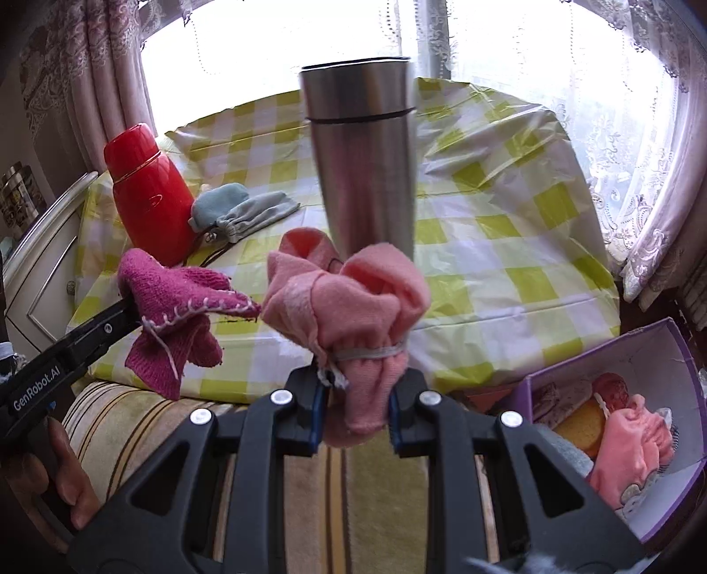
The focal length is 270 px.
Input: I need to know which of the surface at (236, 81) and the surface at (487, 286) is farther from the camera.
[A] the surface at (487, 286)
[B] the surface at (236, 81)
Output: B
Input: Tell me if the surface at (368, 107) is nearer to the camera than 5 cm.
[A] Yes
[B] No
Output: B
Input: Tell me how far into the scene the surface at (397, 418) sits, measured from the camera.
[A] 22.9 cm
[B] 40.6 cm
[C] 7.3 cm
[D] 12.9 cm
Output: C
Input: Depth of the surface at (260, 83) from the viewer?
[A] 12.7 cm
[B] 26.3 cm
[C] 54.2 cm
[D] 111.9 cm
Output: C
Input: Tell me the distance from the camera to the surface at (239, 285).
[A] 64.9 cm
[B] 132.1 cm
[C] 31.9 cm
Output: C
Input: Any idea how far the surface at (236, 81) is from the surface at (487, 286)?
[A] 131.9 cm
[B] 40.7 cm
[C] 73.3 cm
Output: C
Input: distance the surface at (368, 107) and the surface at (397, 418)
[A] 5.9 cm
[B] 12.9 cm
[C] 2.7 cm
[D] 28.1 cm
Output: B
